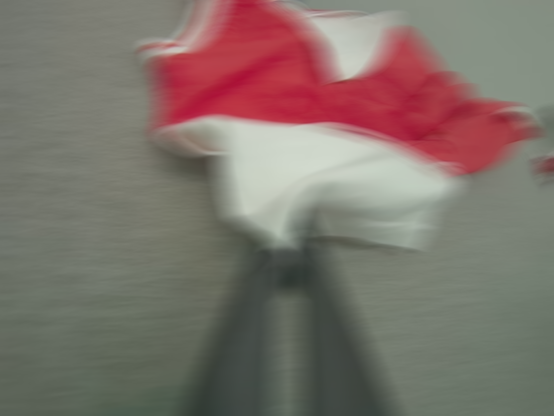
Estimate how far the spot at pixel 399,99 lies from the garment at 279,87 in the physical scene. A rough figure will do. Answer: 132 millimeters
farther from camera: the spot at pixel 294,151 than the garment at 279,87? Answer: No
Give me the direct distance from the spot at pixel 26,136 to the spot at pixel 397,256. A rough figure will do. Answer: 189 millimeters
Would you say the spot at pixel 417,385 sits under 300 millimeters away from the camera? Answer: Yes
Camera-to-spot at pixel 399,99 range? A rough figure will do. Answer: 246 millimeters
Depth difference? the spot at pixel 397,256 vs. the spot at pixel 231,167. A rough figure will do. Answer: 56 millimeters
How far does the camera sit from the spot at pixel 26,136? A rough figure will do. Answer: 108 millimeters
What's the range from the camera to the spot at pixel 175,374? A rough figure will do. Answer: 98 millimeters
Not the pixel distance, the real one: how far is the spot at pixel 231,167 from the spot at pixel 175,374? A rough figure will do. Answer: 77 millimeters
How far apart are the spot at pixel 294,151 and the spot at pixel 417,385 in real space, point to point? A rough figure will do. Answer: 128 millimeters
